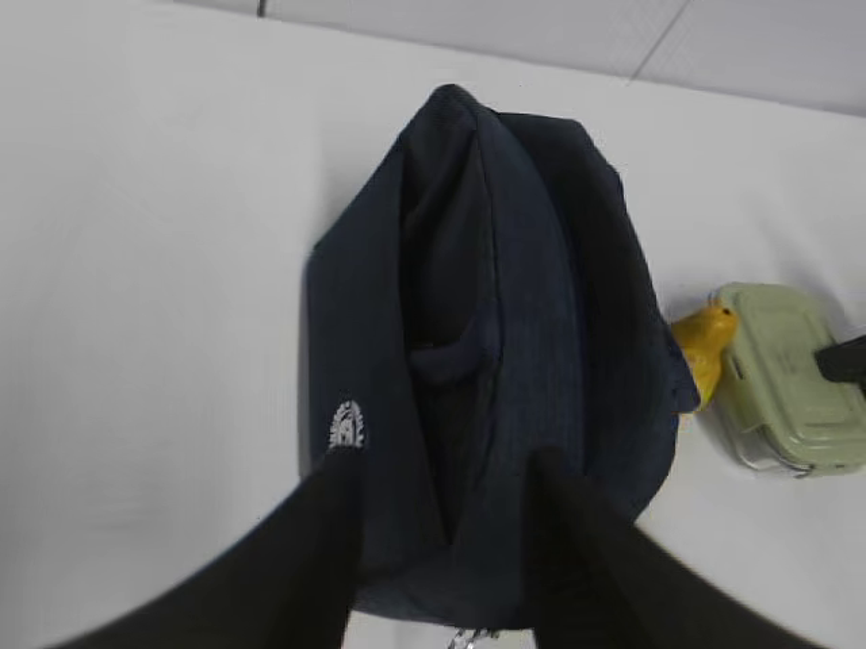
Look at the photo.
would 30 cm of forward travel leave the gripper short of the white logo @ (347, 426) Nope.
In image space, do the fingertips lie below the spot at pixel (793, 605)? Nope.
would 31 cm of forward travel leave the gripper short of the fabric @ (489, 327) Nope.
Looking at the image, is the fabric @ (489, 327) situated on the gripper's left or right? Right.
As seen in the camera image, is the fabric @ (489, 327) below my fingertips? Nope.
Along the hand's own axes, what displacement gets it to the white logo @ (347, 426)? Left: 49 mm, down: 110 mm, forward: 203 mm.
